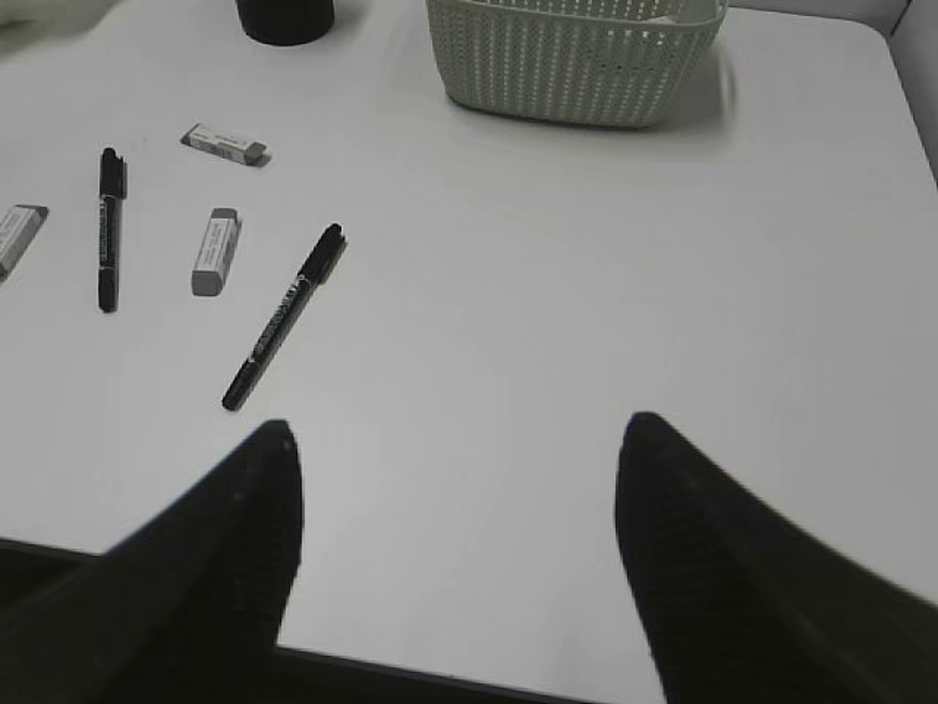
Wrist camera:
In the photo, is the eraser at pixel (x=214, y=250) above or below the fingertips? above
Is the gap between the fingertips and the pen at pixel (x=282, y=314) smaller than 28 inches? yes
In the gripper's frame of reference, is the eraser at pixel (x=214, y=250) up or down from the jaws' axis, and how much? 2.5 inches down
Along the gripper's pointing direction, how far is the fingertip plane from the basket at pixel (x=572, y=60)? 16.0 inches
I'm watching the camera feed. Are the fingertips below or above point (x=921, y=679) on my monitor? above
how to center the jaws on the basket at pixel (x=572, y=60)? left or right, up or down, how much 3.1 inches to the right, then 1.4 inches up
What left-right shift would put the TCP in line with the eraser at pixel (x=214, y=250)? 5.6 inches to the left
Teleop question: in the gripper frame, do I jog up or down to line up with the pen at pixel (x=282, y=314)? down
